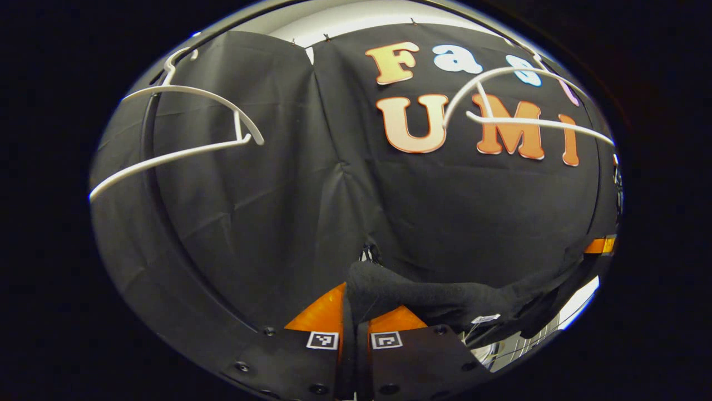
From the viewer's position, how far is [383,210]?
1.053 meters

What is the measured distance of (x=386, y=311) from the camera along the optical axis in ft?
0.292

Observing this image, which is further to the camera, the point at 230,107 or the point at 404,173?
the point at 404,173

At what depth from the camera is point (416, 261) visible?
3.528ft

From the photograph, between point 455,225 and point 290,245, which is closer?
point 290,245

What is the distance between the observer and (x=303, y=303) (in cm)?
72.2

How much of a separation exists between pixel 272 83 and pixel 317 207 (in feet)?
2.392

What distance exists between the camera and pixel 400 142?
78.4cm

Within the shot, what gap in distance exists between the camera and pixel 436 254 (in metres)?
0.969

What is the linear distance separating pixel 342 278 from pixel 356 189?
62.5cm

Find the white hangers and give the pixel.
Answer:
[186, 153]

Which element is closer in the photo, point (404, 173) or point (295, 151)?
point (295, 151)

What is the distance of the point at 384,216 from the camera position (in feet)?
3.514

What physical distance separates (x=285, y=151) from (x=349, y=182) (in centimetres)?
44.5

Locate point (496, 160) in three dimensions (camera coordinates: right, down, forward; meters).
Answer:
(0.616, -0.218, 0.584)

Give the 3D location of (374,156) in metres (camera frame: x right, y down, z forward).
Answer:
(0.092, -0.287, 0.912)

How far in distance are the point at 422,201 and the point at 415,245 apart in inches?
13.46

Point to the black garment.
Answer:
[445,298]

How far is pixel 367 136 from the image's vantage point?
879mm
